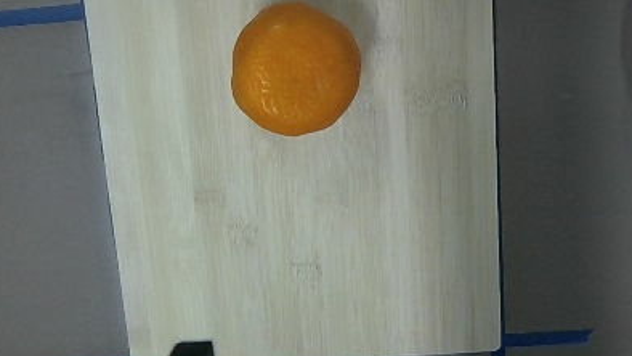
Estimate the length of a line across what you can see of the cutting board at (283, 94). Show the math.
Physical span ~ 24.4 cm
Edges: (97, 105), (493, 82)
Apparent span = sqrt((493 - 97)**2 + (105 - 82)**2) = 397 px
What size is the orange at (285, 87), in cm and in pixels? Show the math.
Physical span ~ 7.0 cm
Edges: (265, 129), (323, 13)
Apparent span = sqrt((323 - 265)**2 + (129 - 13)**2) = 130 px
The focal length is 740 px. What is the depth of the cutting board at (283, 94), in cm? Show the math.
Depth = focal length * physical span / apparent span = 740 * 24.4 / 397 = 45.5 cm
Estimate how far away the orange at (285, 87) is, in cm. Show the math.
Depth = focal length * physical span / apparent span = 740 * 7.0 / 130 = 39.8 cm
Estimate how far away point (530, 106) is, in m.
0.466
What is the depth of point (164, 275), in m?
0.478
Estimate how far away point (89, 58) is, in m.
0.462
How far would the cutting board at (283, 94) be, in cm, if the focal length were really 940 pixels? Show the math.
Depth = focal length * physical span / apparent span = 940 * 24.4 / 397 = 57.8 cm
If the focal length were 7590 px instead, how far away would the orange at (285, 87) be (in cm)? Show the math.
Depth = focal length * physical span / apparent span = 7590 * 7.0 / 130 = 408.7 cm
